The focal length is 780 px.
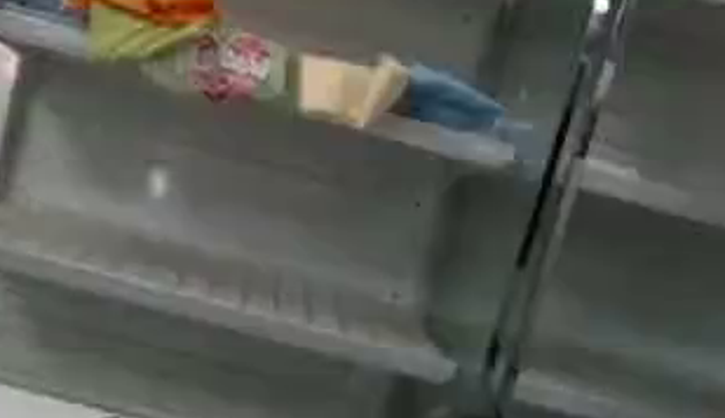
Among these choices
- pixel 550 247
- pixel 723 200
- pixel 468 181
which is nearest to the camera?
pixel 550 247

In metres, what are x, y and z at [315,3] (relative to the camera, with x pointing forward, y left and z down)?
(1.584, 0.099, -0.406)

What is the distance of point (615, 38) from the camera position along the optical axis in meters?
1.155

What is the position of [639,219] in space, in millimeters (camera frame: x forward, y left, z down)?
(1623, -540, 25)

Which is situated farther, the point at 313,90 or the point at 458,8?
the point at 458,8

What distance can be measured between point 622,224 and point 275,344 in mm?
731

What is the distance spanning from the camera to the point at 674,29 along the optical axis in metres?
1.411

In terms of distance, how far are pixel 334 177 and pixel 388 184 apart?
0.110 m

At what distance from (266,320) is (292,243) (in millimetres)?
363

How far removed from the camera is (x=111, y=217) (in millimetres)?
1560

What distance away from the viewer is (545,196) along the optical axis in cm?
117.0

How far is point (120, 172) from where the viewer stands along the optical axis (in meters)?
1.555

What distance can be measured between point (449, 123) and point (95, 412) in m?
0.869

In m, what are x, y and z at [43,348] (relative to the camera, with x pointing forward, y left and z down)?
(1.546, 0.671, 0.291)

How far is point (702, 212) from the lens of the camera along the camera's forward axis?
4.350 feet

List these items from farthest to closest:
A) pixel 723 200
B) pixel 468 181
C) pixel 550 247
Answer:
pixel 468 181 → pixel 723 200 → pixel 550 247

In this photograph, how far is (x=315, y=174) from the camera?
1.588 metres

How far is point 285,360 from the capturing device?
1.583 m

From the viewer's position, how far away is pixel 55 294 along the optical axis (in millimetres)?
1540

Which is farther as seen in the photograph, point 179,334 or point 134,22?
point 179,334

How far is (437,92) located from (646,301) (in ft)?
2.306

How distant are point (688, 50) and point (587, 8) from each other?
362mm
